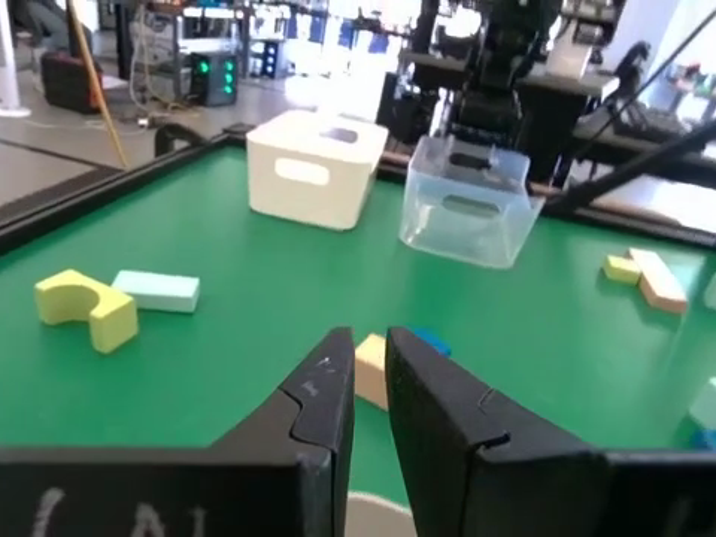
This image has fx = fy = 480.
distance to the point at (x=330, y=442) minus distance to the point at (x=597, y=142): -966 mm
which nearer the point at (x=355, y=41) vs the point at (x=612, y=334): the point at (x=612, y=334)
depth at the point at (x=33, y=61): 4183 mm
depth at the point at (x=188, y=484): 34 mm
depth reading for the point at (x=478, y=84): 643 mm
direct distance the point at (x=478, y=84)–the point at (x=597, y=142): 511 mm
